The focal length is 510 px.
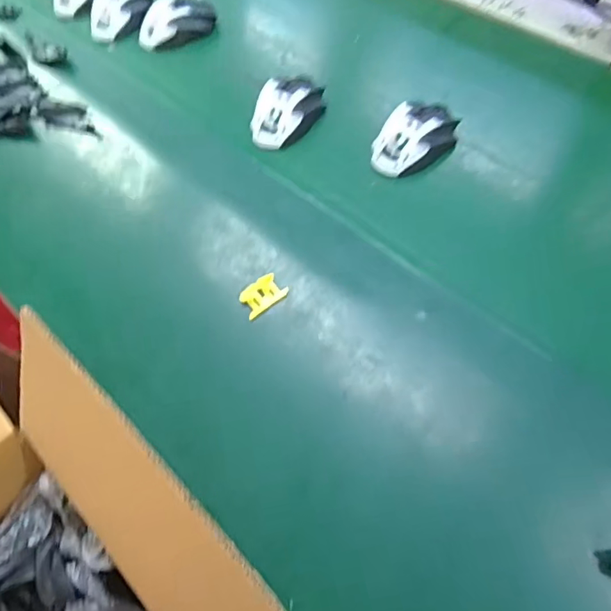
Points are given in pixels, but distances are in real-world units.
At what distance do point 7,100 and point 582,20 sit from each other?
0.759 m

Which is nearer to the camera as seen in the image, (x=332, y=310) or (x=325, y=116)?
(x=332, y=310)

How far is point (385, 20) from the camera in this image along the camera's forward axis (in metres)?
0.707

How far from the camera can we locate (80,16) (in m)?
0.767

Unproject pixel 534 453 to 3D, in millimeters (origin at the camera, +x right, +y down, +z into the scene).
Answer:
(197, 127, 437)

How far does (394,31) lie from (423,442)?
0.563 metres

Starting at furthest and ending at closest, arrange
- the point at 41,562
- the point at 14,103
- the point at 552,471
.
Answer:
the point at 14,103, the point at 41,562, the point at 552,471

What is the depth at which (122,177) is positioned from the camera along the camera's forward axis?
1.977ft

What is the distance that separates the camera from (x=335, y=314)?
0.484m

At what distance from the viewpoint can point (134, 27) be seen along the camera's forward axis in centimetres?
73.0

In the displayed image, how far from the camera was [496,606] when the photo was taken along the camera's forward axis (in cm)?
40.1

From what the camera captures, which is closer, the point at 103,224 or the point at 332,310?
the point at 332,310

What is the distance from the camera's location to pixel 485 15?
0.648m

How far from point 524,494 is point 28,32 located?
0.877m

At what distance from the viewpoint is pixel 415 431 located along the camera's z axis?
455 mm

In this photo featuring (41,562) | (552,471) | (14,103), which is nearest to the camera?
(552,471)

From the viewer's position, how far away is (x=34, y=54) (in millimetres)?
721

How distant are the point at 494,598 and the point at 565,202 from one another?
851mm

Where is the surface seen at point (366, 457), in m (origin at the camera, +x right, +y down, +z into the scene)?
(0.054, 0.137, 0.457)

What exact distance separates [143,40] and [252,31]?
0.157m

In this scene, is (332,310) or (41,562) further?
(41,562)

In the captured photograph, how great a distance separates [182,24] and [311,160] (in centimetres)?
30.8

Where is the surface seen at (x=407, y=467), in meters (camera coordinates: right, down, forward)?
(0.090, 0.143, 0.449)
